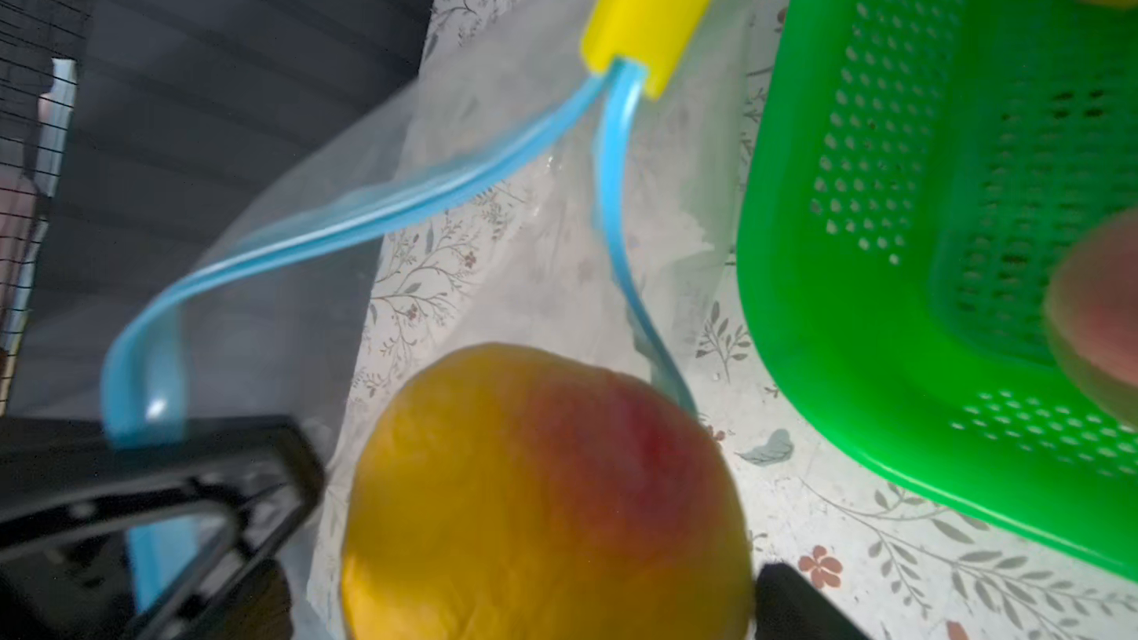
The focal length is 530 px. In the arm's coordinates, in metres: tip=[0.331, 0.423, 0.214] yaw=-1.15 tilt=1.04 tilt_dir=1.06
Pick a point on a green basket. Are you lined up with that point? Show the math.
Green basket: at (977, 110)
Spot straight below the gripper: (531, 591)
Gap right in the image ≈ 0.070 m
Gap up in the image ≈ 0.149 m
Image right, in the arm's axes = (cos(yaw), sin(yaw)) = (cos(-1.15), sin(-1.15)) = (0.408, -0.913)
Image up, in the arm's axes = (-sin(yaw), cos(yaw)) = (0.913, 0.408)
Move = gap right · image right + gap up · image up = 0.070 · (0.408, -0.913) + 0.149 · (0.913, 0.408) = (0.165, -0.003) m
Goal = tip + move = (0.331, 0.423) + (0.165, -0.003) = (0.496, 0.420) m
Length of the move = √(0.165² + (-0.003)²) = 0.165 m
Lined up (within 0.02 m)? 0.165 ≥ 0.02, so no
